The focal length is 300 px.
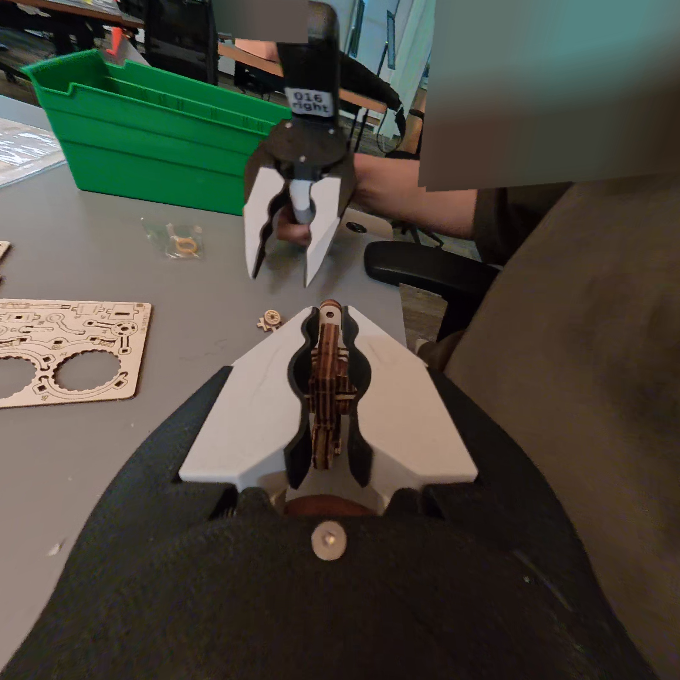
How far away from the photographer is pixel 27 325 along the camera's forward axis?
0.193 meters

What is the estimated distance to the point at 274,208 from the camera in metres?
0.261

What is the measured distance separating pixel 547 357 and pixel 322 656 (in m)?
0.233

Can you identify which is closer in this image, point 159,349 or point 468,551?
point 468,551

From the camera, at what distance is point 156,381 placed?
0.639 ft

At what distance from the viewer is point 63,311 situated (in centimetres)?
20.8

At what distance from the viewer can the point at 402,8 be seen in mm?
4140

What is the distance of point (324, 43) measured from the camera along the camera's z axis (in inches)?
7.79

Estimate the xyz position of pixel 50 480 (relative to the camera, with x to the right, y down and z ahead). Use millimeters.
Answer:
(-142, 68, 143)

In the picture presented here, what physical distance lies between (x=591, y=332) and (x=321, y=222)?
20.8cm

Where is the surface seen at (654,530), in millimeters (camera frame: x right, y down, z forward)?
(155, 94, 152)

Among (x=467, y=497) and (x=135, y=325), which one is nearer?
(x=467, y=497)

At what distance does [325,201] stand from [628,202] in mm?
217

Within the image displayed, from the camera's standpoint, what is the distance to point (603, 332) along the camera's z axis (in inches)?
7.50

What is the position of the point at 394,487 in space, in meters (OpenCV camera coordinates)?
(0.012, 0.034, 0.069)

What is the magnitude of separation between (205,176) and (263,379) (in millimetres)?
352

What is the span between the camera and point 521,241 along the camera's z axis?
1.129 feet

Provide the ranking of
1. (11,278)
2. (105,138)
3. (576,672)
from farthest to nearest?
(105,138) > (11,278) > (576,672)

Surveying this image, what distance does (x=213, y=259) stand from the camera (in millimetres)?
306

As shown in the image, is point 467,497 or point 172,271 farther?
point 172,271

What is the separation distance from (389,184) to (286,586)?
1.291 ft

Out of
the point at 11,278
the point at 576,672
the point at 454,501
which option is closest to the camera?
the point at 576,672

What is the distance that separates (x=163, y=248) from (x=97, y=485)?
223mm
